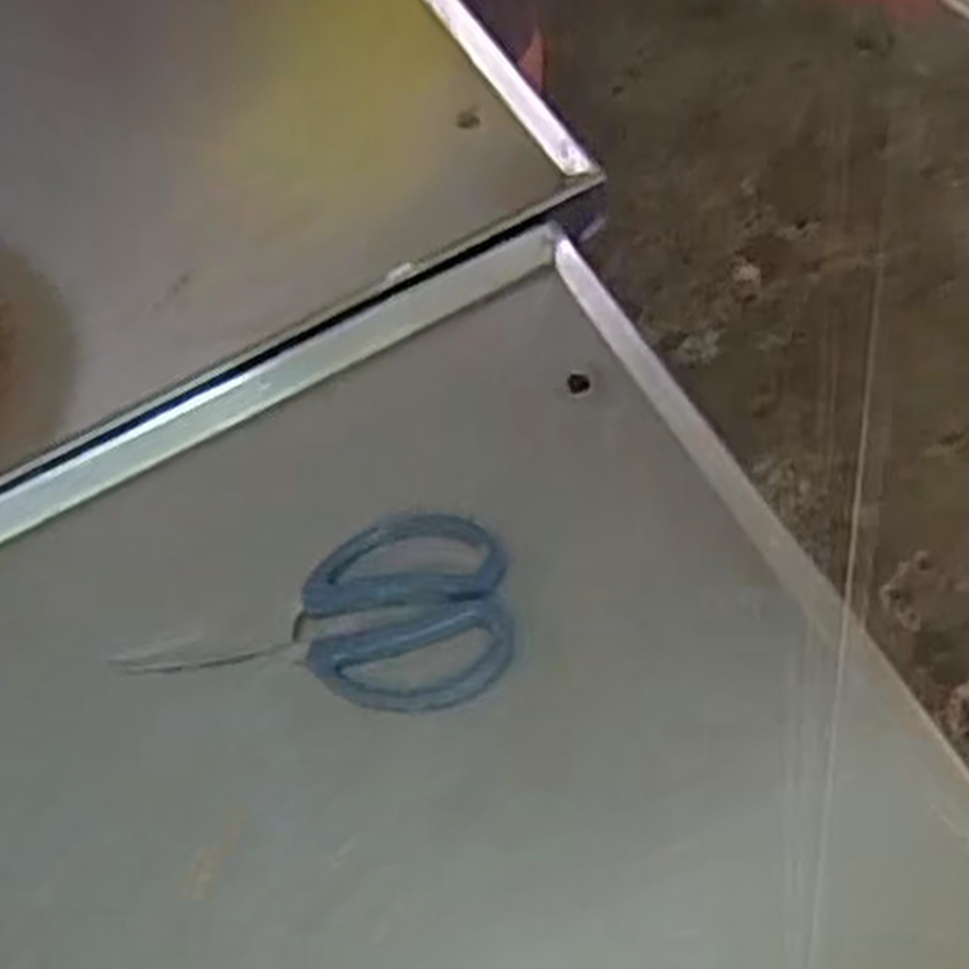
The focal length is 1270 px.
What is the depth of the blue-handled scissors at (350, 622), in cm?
61.7
